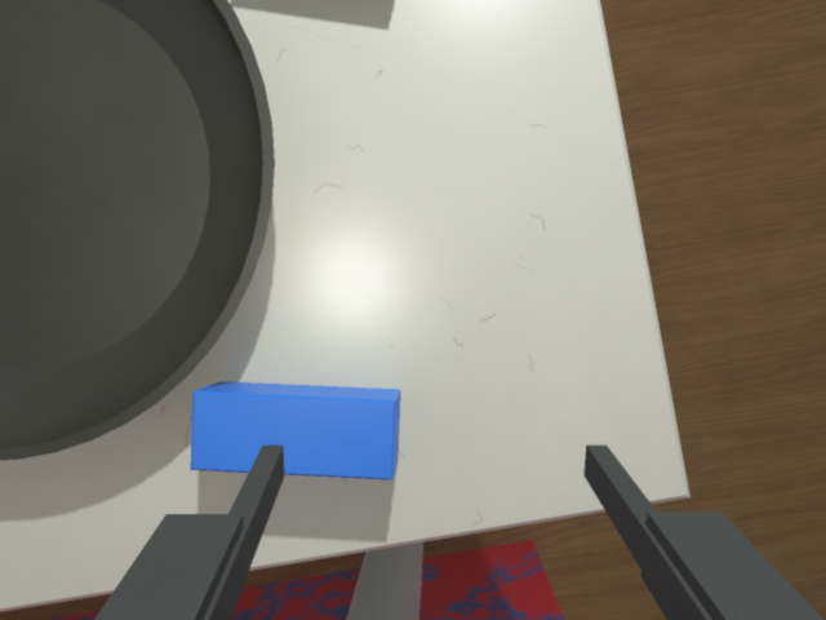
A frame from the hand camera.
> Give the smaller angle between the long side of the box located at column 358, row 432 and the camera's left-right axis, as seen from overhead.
2 deg.
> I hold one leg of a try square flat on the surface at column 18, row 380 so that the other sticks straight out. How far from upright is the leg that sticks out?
30 deg.
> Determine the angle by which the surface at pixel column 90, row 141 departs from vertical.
90 deg.
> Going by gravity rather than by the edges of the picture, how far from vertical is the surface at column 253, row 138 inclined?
44 deg.
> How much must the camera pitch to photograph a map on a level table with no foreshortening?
2 deg.
